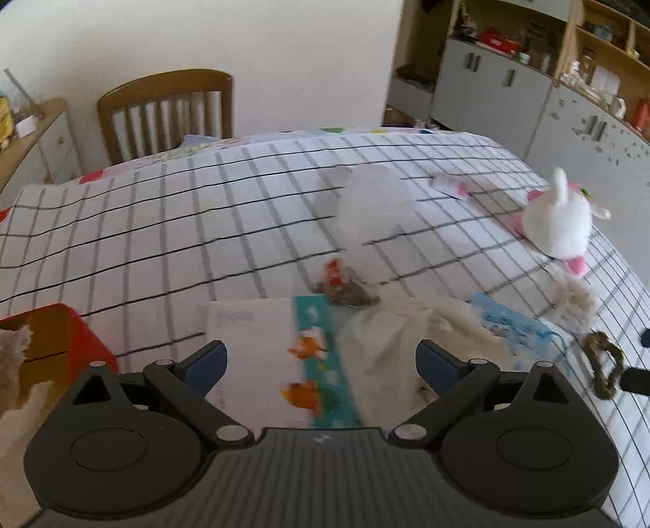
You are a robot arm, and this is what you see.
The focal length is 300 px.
[INFO] lens-to-spot at pixel (x=193, y=63) distance (centimeters): 76.3
[INFO] the spot at pixel (x=193, y=63)–the spot at pixel (x=376, y=72) distance (centimeters): 74.0
[INFO] closer one (the spot at pixel (x=423, y=290), the spot at pixel (x=376, y=72)): spot at pixel (x=423, y=290)
[INFO] extra camera distance the spot at pixel (x=194, y=49) compared to the spot at pixel (x=82, y=312) (centimeters): 52.8
[INFO] farther item, the spot at pixel (x=74, y=205) vs the spot at pixel (x=142, y=52): spot at pixel (x=142, y=52)
